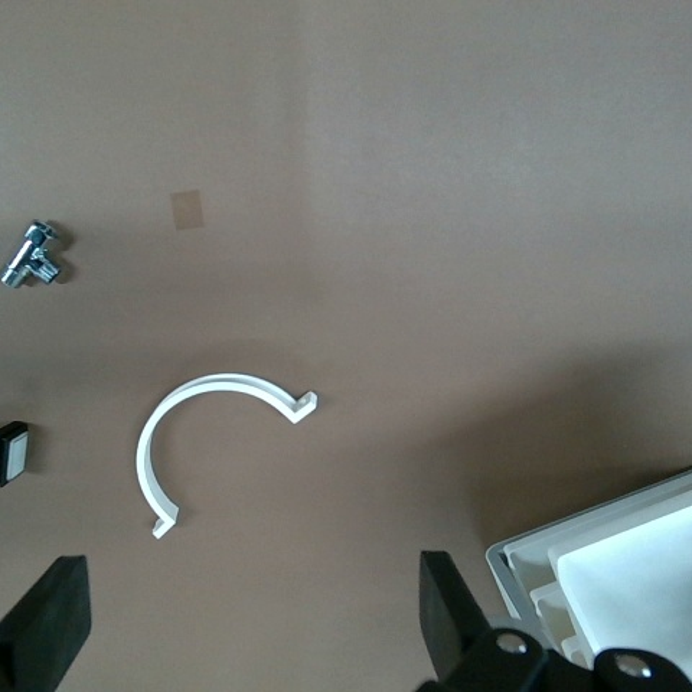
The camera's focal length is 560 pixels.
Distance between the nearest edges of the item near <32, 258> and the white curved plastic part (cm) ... 13.5
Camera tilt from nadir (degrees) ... 17
